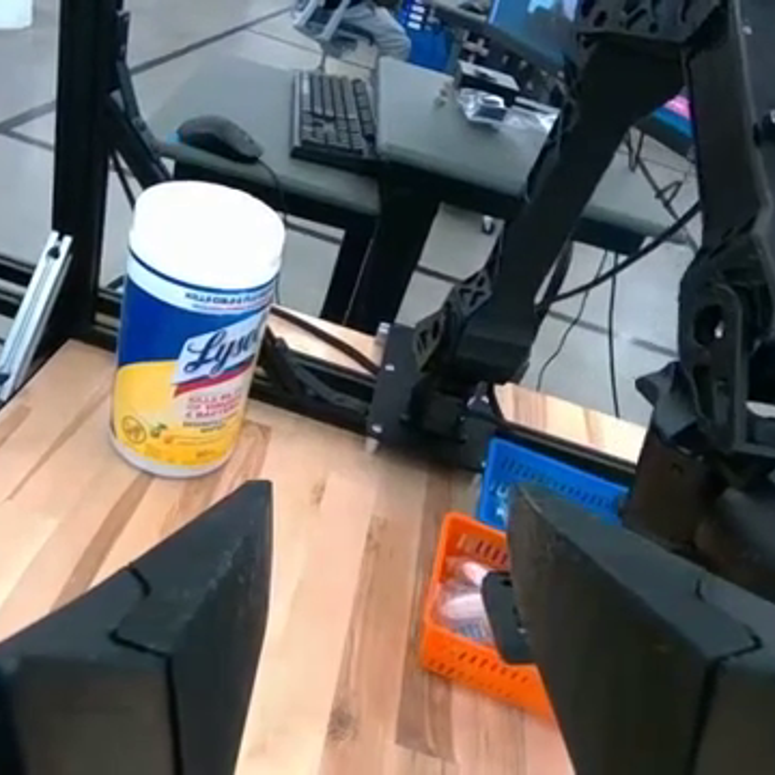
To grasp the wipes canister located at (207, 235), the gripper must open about 9.6cm.
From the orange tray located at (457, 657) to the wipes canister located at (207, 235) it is 32.3cm.
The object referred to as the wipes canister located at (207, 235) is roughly 22.3cm long.
